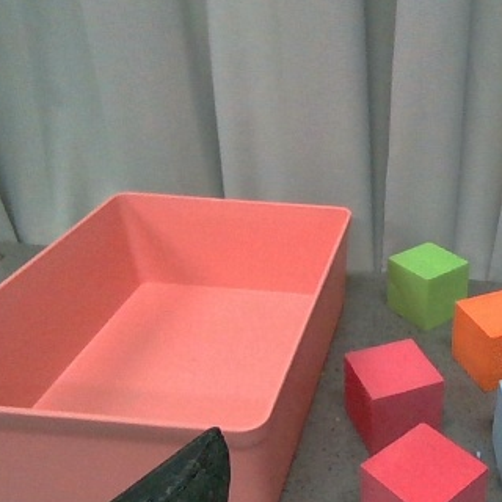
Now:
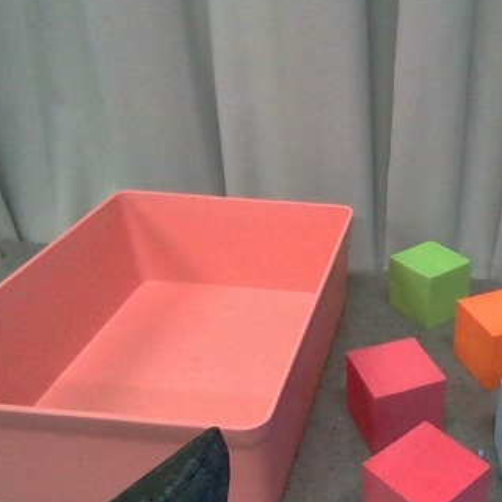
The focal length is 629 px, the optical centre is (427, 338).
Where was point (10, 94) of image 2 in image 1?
[8, 96]
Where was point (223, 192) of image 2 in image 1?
[221, 194]
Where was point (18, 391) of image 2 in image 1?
[16, 393]
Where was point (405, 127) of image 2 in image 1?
[403, 129]
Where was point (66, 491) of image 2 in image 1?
[64, 493]
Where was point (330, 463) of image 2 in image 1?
[328, 464]
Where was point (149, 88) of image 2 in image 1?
[148, 90]
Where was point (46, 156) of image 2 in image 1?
[44, 157]
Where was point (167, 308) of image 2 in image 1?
[165, 309]
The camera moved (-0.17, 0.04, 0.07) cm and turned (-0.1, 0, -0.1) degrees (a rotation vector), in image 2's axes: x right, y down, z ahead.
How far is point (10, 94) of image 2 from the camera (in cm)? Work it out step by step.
Same point in image 1: (8, 96)
Lens distortion: too large to triangulate
Estimated depth: about 67.2 cm
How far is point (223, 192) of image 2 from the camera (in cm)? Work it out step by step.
Same point in image 1: (221, 194)
Lens distortion: small
Corrected for the turn = (221, 194) rotated by (0.1, 0, 0.1) degrees = (221, 192)
Parallax in x = 221 - 223 = -2 px, too small to triangulate
Estimated depth: about 71.0 cm
